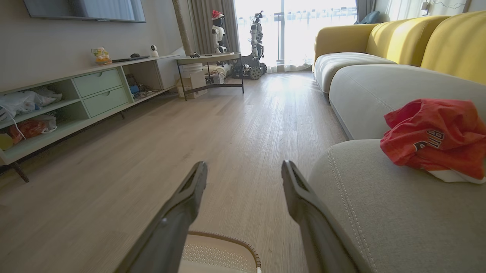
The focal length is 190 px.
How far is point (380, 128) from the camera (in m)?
0.668
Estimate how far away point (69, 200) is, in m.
0.897
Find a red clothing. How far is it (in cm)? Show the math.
Location: (434, 140)
Opposite edges: (430, 170), (441, 99)
Size in the image = √((441 − 430)² + (170 − 99)²) = 72 px
Real size ≈ 10.5 cm
Distance = focal length × real size ÷ size in the image = 190 × 10.5 ÷ 72 = 27.7 cm
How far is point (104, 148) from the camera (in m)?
1.377
